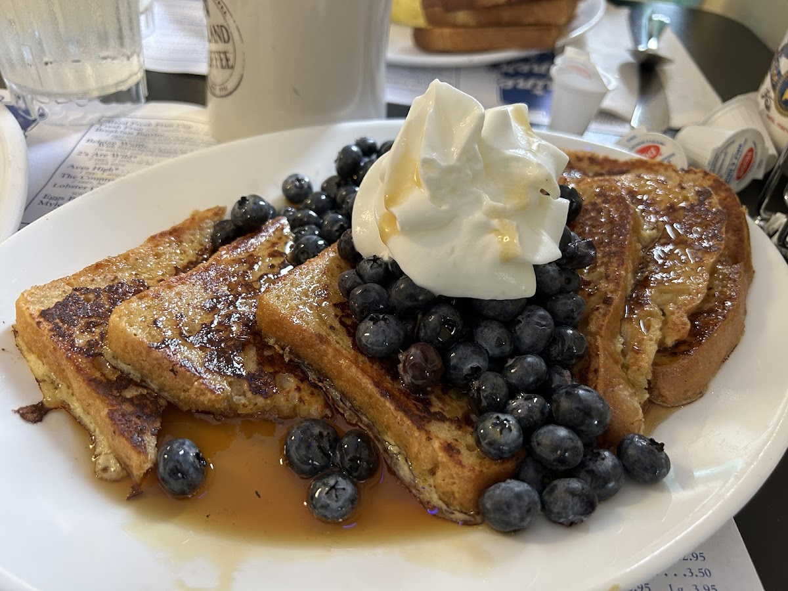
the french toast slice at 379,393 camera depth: 24.8cm
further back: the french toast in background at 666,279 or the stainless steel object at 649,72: the stainless steel object
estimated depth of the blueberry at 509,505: 22.4cm
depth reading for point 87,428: 24.7cm
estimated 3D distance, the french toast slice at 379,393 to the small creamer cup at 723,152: 20.4cm
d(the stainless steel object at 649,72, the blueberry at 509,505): 31.2cm
